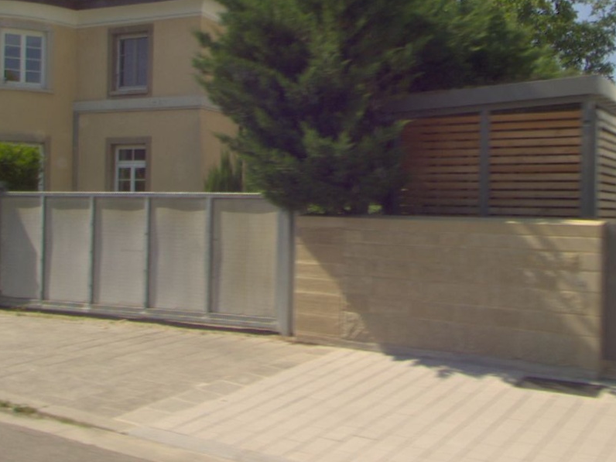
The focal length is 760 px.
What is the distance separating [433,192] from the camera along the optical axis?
836cm

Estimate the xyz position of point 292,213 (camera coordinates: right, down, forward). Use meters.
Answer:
(-0.17, -0.19, 8.37)

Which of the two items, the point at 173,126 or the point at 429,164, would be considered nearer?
the point at 429,164

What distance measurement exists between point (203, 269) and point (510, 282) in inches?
157

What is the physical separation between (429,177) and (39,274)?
588 cm

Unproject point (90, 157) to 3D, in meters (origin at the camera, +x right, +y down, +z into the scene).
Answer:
(-6.46, -2.10, 22.55)

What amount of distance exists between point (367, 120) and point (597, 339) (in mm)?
3342

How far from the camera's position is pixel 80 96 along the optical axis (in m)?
22.6

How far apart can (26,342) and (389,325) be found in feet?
13.4

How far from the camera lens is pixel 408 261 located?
7591 millimetres

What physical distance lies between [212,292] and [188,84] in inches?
501

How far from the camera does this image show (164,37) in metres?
21.3

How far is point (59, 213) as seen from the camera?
11.0m

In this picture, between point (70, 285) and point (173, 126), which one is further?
point (173, 126)

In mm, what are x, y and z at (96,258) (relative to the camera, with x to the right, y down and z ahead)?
(-2914, 364, 10518)

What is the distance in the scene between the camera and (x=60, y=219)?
10999 mm

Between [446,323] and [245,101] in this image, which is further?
[245,101]

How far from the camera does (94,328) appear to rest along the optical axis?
947 cm

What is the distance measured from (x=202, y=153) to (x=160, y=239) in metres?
11.3

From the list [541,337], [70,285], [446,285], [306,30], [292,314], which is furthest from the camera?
[70,285]

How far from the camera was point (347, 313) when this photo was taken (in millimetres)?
7956

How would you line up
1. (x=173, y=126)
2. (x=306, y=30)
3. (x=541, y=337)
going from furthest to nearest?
(x=173, y=126)
(x=306, y=30)
(x=541, y=337)

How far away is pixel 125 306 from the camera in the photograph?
33.3 feet
